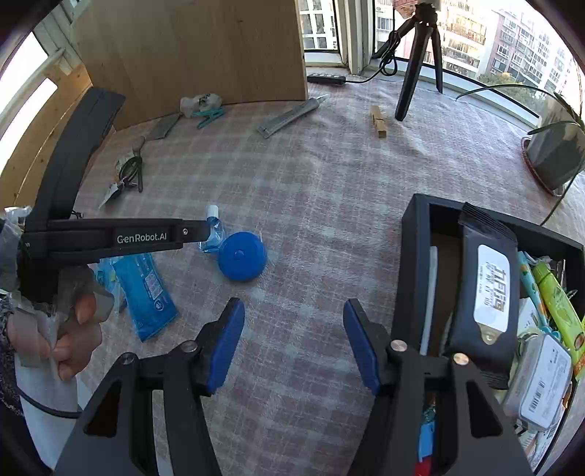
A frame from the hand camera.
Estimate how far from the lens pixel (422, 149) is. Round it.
23 cm.

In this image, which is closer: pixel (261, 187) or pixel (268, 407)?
Pixel (268, 407).

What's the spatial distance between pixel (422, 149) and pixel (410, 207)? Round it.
12 cm.

